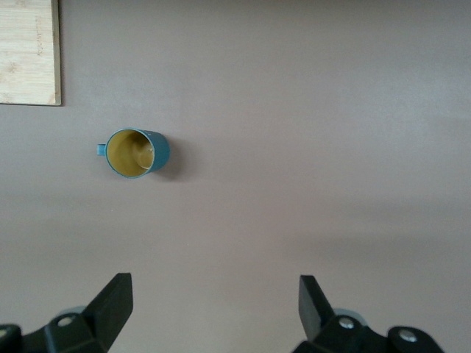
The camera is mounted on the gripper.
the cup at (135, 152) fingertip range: 442 mm
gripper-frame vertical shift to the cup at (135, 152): 63 mm up
